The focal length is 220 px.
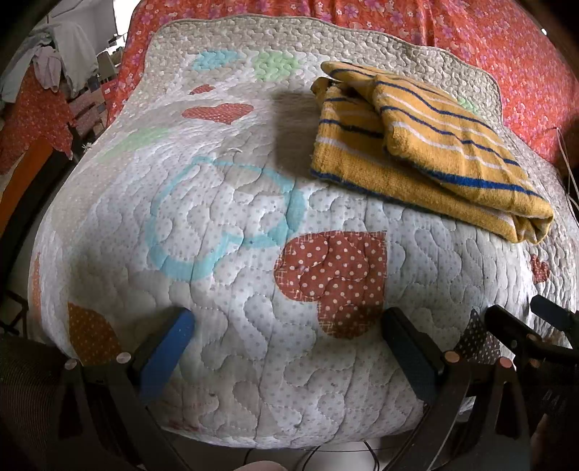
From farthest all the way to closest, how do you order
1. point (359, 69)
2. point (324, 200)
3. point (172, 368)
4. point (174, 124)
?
point (174, 124), point (359, 69), point (324, 200), point (172, 368)

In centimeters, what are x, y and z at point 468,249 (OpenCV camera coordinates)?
(11.8, 0.4, 11.1)

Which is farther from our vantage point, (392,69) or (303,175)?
(392,69)

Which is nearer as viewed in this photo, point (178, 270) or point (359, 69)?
point (178, 270)

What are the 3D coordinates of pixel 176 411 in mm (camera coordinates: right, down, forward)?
(-62, 92, 84)

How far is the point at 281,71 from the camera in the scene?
31.1 centimetres

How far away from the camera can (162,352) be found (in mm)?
71

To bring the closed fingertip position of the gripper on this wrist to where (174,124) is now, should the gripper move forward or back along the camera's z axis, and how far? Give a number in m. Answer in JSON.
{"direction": "forward", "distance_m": 0.074}

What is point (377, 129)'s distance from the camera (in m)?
0.12

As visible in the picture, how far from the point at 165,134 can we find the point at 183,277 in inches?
6.45

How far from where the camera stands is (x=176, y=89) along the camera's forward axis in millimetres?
302

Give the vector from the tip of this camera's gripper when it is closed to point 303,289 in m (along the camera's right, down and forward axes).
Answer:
(0.007, -0.012, -0.025)

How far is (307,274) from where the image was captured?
0.11 metres

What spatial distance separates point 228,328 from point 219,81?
0.39 metres

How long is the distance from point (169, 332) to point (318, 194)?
0.343 feet

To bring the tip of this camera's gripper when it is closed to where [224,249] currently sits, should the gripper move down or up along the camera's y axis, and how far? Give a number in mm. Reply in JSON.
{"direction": "up", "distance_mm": 31}

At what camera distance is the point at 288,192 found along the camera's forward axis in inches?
4.97

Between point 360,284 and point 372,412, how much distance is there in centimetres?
7.1

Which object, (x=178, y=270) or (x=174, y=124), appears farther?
(x=174, y=124)

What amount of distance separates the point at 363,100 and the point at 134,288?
0.691 ft

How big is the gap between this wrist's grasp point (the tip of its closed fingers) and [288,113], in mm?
213

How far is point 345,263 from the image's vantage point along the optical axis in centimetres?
10.9

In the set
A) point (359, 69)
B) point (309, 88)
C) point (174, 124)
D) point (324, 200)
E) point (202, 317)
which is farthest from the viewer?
point (309, 88)

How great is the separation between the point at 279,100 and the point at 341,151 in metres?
0.23

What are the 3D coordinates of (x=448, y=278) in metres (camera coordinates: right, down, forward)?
(0.093, 0.021, 0.104)

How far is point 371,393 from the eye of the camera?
0.288 feet

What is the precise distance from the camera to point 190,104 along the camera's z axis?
256 millimetres
